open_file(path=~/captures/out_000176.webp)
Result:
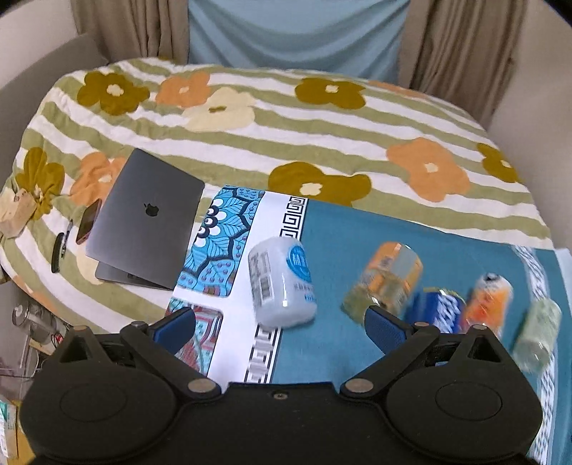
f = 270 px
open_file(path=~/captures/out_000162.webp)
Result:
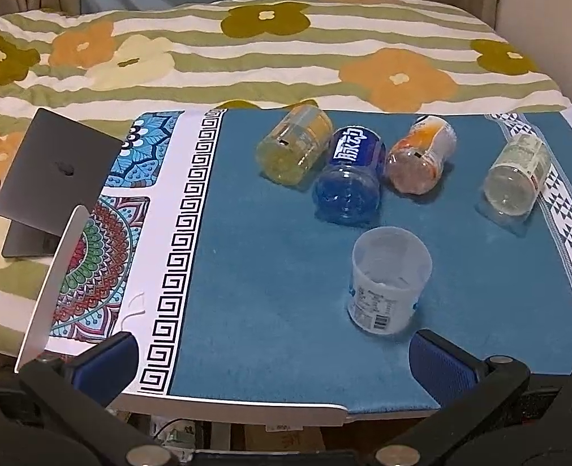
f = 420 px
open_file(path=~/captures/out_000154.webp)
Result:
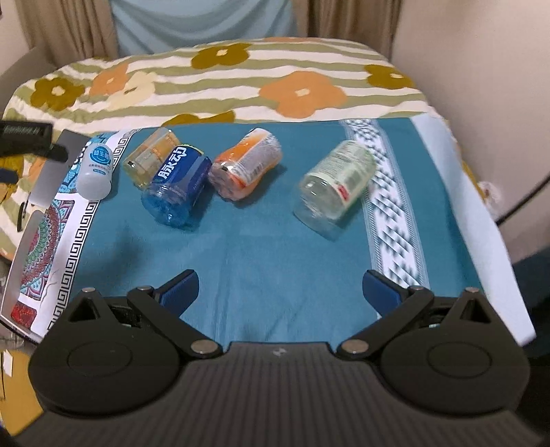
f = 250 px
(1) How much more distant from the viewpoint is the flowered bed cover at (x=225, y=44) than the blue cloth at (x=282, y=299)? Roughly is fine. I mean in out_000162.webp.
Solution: 69 cm
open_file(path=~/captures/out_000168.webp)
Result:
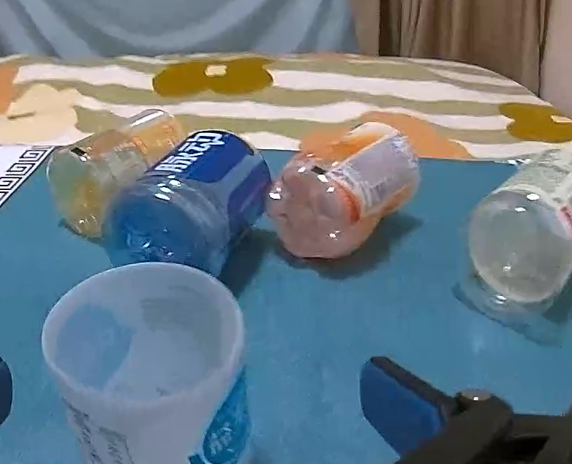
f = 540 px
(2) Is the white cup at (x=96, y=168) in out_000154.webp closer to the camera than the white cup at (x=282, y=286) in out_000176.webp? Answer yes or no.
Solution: No
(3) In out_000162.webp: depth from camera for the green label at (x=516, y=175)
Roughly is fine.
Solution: 40 cm
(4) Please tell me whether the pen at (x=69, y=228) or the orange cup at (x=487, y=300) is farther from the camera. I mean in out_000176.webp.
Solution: The pen
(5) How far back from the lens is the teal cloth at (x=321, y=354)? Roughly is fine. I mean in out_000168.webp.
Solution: 25 cm
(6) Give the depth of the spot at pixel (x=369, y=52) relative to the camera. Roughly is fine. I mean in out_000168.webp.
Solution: 155 cm
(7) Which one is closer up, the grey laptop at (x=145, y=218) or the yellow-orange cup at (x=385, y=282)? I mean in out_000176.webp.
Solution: The yellow-orange cup
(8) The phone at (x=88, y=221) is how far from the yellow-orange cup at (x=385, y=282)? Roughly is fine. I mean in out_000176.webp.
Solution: 69 cm
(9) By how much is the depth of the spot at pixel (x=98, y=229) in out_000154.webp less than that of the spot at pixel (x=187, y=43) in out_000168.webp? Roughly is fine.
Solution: 130 cm
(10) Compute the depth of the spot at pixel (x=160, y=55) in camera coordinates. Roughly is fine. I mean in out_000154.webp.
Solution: 100 cm
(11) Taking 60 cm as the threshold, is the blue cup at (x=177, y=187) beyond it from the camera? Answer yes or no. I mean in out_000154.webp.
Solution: No
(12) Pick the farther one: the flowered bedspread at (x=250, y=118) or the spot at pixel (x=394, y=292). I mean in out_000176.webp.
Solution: The flowered bedspread at (x=250, y=118)
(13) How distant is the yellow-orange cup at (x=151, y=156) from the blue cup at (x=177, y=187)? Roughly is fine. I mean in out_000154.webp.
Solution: 8 cm
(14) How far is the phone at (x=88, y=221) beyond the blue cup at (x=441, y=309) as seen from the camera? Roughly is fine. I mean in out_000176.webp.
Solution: 34 cm
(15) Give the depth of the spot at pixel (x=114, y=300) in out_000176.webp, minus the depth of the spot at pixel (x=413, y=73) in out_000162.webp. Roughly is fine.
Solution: -47 cm
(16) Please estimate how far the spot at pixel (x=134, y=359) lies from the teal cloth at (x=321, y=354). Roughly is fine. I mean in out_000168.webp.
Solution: 10 cm
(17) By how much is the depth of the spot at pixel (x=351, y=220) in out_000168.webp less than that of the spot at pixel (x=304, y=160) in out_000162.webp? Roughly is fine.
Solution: 16 cm
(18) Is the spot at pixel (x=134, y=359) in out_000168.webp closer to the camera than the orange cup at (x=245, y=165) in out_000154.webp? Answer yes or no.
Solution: Yes
